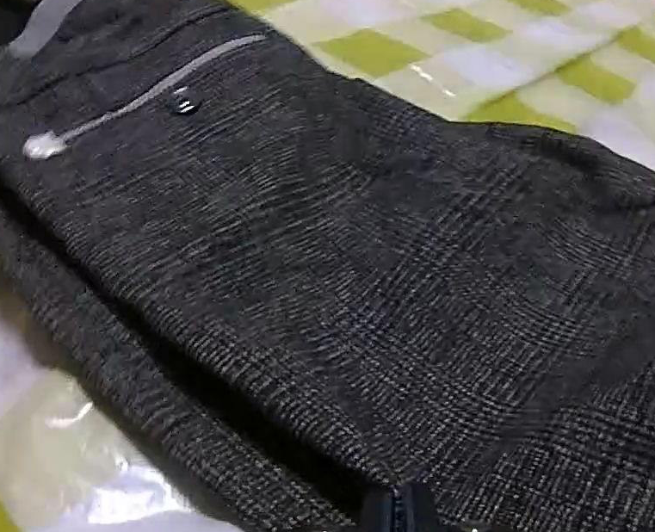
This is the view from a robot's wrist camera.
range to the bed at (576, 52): 43 cm
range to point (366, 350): 19 cm
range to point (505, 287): 21 cm
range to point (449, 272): 21 cm
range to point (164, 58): 29 cm
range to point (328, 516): 15 cm
